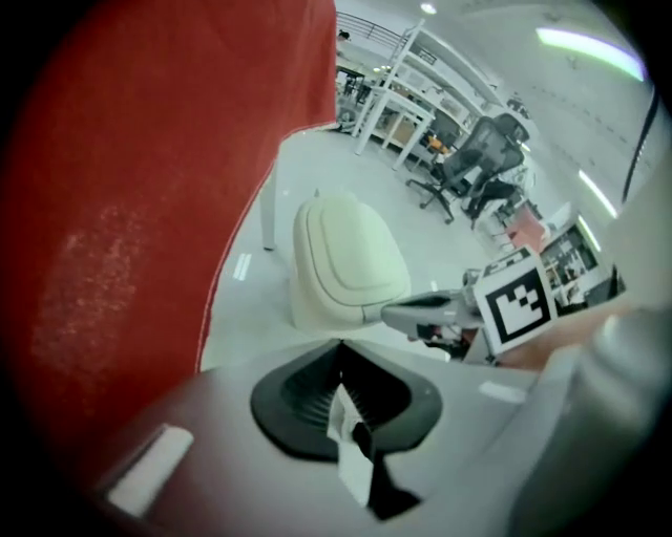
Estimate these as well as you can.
Distance of the spot at pixel (443, 174) from the lens? No need to be exact.
Answer:
118 cm.
Calculate the distance from the spot at pixel (295, 338) to the spot at pixel (310, 226). No need to be exact.
Answer:
45 cm.
Tell me the distance from the viewpoint to the spot at pixel (310, 226). No need to be exact.
Answer:
29 cm.
Camera distance of the spot at pixel (295, 338)? No need to be exact.
Answer:
55 cm.
In this picture, how far from the camera is the spot at pixel (397, 195)? No need to be exact.
Answer:
140 cm.
Of the two, the spot at pixel (438, 206) and the spot at pixel (268, 323), which one is farther back?
Answer:
The spot at pixel (438, 206).
If you stretched a string from the spot at pixel (438, 206) straight to the spot at pixel (268, 323), how long would it be? No need to be exact.
Answer:
210 cm.
Is the spot at pixel (356, 229) out past 50 cm from the camera? Return a boolean.
Answer:
False
